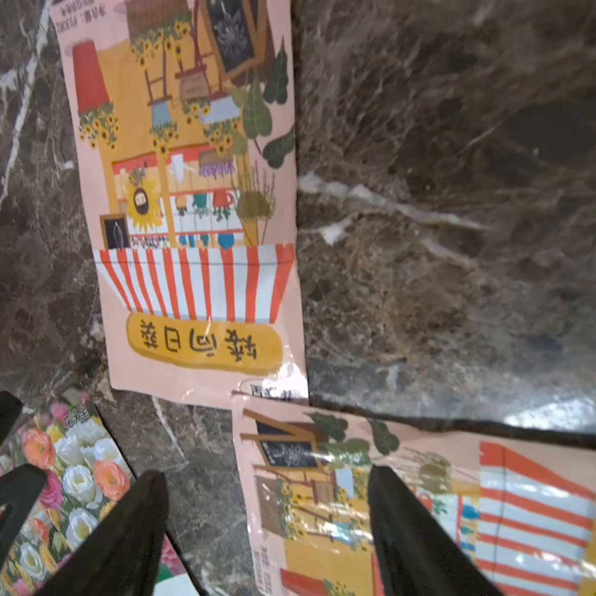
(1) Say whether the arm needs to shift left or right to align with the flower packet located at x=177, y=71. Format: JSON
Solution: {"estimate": "left"}
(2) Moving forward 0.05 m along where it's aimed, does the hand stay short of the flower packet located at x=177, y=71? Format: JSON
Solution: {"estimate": true}
